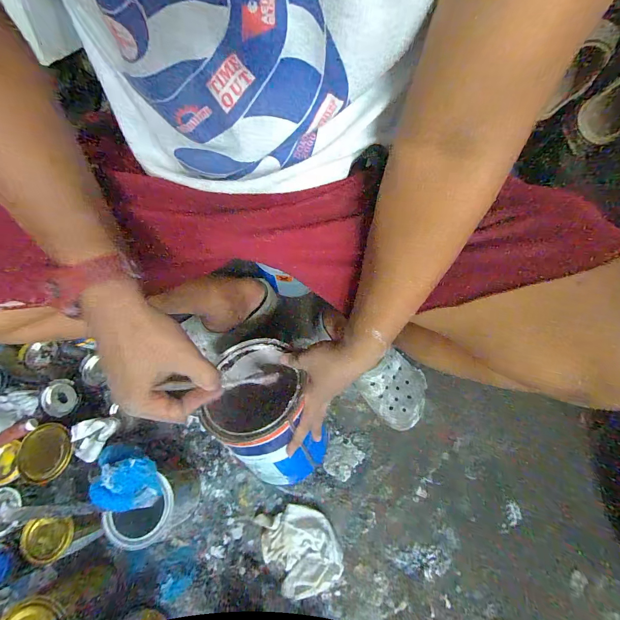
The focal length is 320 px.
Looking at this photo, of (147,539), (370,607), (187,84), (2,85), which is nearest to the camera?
(187,84)

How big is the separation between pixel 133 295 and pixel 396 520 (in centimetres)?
60.7

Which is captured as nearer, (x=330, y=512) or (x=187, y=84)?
(x=187, y=84)

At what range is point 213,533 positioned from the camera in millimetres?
591

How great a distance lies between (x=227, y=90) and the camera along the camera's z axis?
225 millimetres

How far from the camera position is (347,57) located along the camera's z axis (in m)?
0.200

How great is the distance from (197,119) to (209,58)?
0.153 feet

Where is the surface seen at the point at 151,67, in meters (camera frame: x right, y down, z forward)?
(-0.104, -0.159, 0.210)

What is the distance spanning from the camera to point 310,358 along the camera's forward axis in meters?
0.408

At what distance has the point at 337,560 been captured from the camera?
54.8cm

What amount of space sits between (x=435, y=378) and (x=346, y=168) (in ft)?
1.670

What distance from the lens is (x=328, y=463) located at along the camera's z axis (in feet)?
2.065

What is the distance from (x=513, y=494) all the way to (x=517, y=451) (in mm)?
78

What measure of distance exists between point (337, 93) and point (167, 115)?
0.430ft

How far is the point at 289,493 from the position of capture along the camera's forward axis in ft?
1.983

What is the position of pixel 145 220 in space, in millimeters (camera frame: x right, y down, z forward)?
(-173, -94, 337)

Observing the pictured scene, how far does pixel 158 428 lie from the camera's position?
61.6 cm

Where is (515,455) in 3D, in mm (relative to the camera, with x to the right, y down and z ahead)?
(395, 280, 616)

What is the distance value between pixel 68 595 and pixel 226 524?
23.7cm

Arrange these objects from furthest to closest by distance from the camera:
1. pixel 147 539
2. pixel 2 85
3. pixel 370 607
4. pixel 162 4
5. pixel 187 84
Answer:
pixel 370 607, pixel 147 539, pixel 2 85, pixel 187 84, pixel 162 4

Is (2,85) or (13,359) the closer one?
(2,85)

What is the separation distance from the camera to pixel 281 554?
0.567 meters

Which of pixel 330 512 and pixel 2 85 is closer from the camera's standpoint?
pixel 2 85
